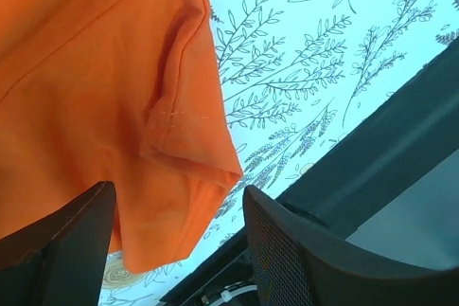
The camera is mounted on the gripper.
Would the gripper have to move left or right to meet the t-shirt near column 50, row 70?
left

Along the direction of approach, how far does the t-shirt lie ahead of the tips (cm)? Number only.
2

